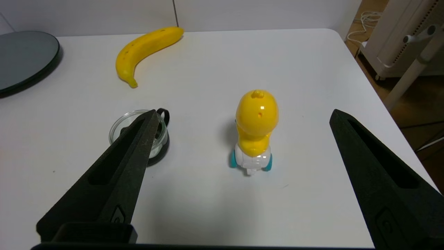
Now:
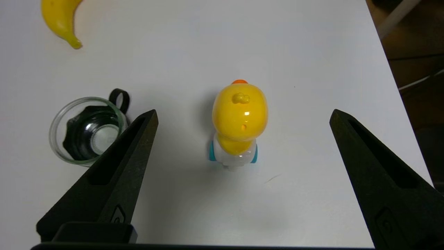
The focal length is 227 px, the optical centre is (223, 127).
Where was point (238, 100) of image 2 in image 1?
[255, 94]
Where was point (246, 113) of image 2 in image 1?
[262, 107]
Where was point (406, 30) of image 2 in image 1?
[412, 105]
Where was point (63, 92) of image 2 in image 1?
[119, 115]
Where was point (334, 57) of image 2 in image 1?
[334, 99]
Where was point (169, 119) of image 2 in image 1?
[198, 136]
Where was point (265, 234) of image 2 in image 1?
[280, 233]
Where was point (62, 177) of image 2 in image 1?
hidden
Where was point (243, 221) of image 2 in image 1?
[259, 220]
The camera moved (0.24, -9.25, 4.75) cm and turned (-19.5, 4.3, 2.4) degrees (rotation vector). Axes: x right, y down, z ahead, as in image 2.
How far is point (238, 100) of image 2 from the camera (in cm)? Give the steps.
Same point in image 1: (255, 94)
Lens distortion: small
Without the rotation = (255, 94) rotated by (19.5, -4.3, -2.4) degrees = (237, 7)
Parallax in y = 7 - 100 = -93 px
Pixels from centre = 7 - 127 = -120 px
Depth = (focal length * move down - pixels from centre * move ahead) / parallax = (227 * (-9.25) - (-120) * 4.75) / (-93) = (-2099.75 - (-570)) / (-93) = -1529.75 / (-93) = 16.4 cm
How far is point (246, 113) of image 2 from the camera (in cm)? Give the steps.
Same point in image 1: (262, 107)
Lens distortion: small
Without the rotation = (262, 107) rotated by (19.5, -4.3, -2.4) degrees = (245, 23)
Parallax in y = 23 - 113 = -90 px
Pixels from centre = 23 - 127 = -104 px
Depth = (focal length * move down - pixels from centre * move ahead) / parallax = (227 * (-9.25) - (-104) * 4.75) / (-90) = (-2099.75 - (-494)) / (-90) = -1605.75 / (-90) = 17.8 cm
